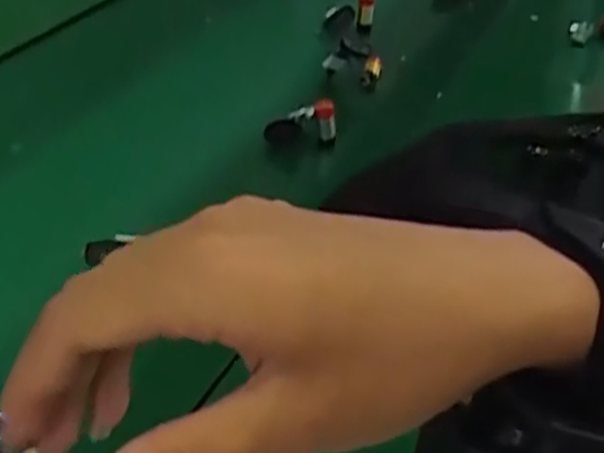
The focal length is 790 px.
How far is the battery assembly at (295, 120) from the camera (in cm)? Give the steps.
Endpoints: (264, 129), (336, 129)
Physical size ~ 5.9 cm
Apparent size = 336 - 264 = 72 px
Depth = focal length * physical size / apparent size = 790 * 5.9 / 72 = 64.7 cm
